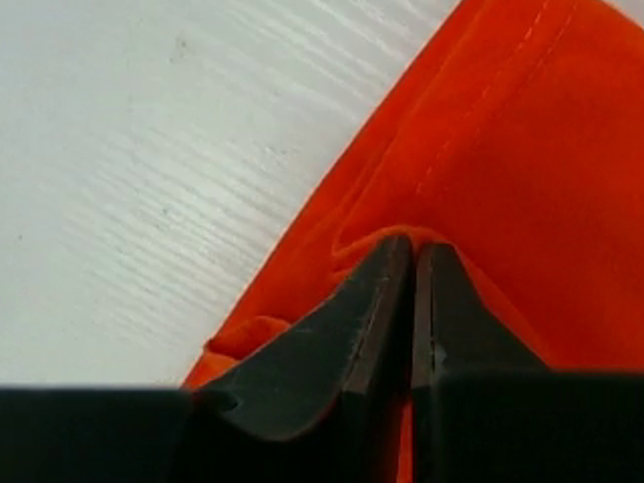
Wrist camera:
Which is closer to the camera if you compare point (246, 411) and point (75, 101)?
point (246, 411)
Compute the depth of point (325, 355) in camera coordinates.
94 mm
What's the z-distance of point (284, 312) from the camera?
199 mm
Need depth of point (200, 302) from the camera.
208 mm
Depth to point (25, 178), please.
209 mm
